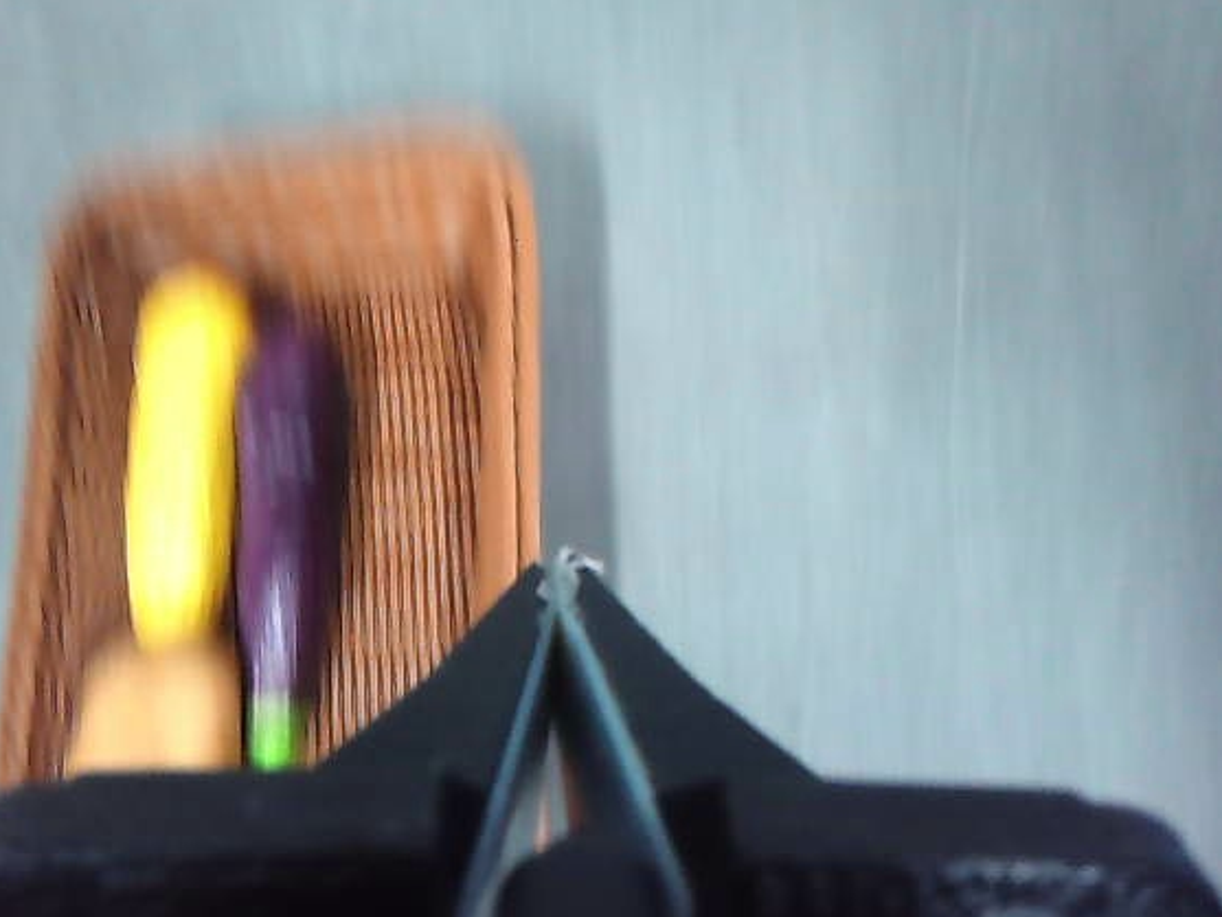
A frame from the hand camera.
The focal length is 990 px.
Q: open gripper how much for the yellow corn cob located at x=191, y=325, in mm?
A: Roughly 38 millimeters.
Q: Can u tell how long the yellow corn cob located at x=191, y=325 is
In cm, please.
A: close to 14.4 centimeters
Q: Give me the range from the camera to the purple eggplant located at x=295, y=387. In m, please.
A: 0.364 meters, roughly.
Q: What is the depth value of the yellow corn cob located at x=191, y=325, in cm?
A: Looks like 37.8 centimeters.
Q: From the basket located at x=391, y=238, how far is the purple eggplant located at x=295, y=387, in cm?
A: ~8.2 centimeters
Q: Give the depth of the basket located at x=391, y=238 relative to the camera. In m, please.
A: Roughly 0.410 meters.
